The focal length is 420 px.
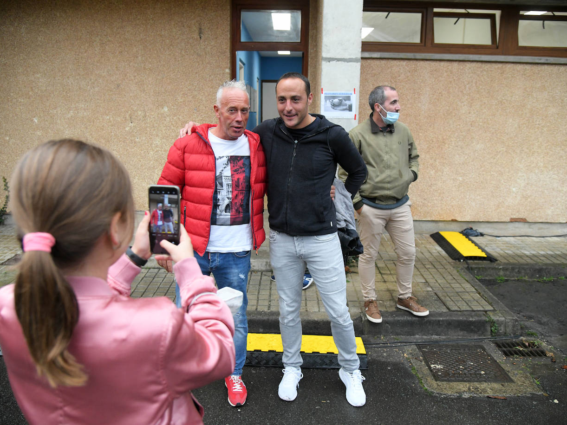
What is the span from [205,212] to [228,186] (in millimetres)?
220

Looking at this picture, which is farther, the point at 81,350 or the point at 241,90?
the point at 241,90

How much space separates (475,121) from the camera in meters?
6.09

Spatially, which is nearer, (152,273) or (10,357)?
(10,357)

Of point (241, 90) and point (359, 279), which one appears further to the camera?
point (359, 279)

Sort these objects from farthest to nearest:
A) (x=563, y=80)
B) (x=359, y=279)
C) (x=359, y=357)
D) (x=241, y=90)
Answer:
(x=563, y=80) → (x=359, y=279) → (x=359, y=357) → (x=241, y=90)

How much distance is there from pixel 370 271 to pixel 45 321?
3.39 m

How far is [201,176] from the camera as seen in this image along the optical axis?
2664 millimetres

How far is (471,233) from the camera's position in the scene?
6.25 metres

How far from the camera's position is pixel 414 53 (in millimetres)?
5903

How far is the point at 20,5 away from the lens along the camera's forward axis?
5.80m

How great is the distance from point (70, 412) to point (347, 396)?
231 centimetres

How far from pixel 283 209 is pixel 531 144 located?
5.03 meters

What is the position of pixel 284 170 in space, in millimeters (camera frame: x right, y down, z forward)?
(9, -279, 2764)

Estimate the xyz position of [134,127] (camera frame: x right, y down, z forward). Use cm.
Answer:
(-215, -123, 609)

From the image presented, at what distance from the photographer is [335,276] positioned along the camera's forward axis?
9.35 feet

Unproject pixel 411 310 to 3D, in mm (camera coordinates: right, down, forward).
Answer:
(1205, 919, 3958)

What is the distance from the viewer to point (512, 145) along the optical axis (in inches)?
242

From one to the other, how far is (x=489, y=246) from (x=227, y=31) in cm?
473

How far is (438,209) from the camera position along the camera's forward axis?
6.37 metres

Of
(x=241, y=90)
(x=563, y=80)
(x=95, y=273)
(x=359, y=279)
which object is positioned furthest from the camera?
(x=563, y=80)

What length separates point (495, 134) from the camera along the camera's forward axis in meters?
6.12

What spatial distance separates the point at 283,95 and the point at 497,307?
9.98ft
